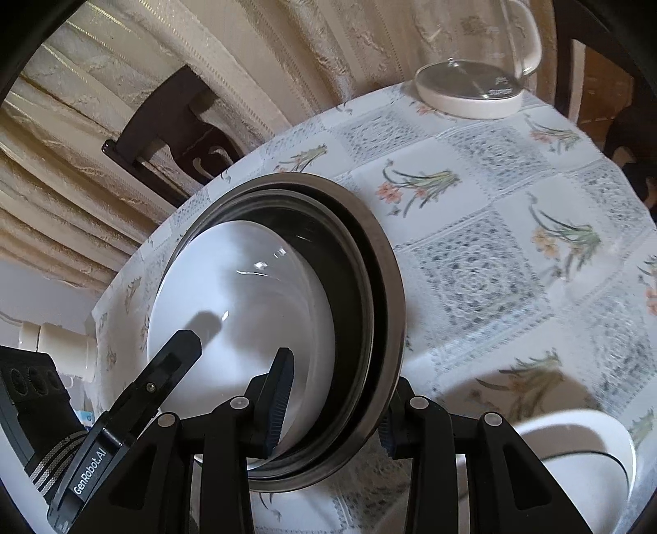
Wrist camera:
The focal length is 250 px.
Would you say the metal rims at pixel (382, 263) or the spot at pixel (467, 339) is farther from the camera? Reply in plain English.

When the metal rims at pixel (382, 263) and the spot at pixel (467, 339) are compared by camera distance, the farther is the spot at pixel (467, 339).

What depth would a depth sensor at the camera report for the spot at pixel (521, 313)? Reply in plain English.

Relative to the camera, the spot at pixel (521, 313) sits at a depth of 141 mm.

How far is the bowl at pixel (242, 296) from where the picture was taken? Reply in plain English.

The picture puts the bowl at pixel (242, 296) at a depth of 140 mm.

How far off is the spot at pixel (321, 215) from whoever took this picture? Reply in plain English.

From where the picture was taken, the spot at pixel (321, 215) is about 110 mm away.

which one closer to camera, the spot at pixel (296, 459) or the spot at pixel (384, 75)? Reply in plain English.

Between the spot at pixel (296, 459) and the spot at pixel (384, 75), the one that comes first in depth is the spot at pixel (296, 459).

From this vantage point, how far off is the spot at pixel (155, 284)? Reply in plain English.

The depth at the spot at pixel (155, 284) is 347 mm.

